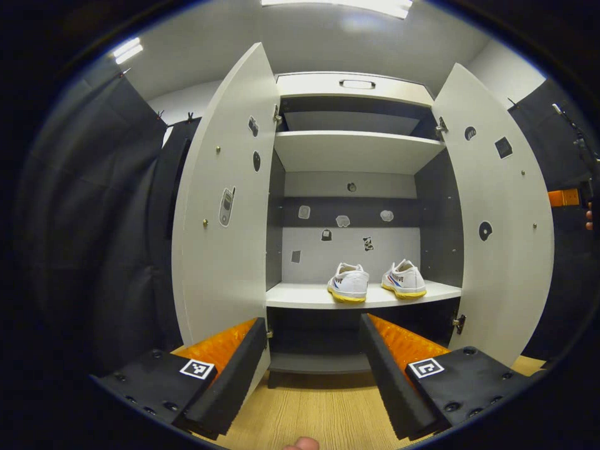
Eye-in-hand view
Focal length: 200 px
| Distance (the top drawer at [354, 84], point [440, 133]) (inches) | 12.7 |
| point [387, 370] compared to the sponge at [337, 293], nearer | not visible |
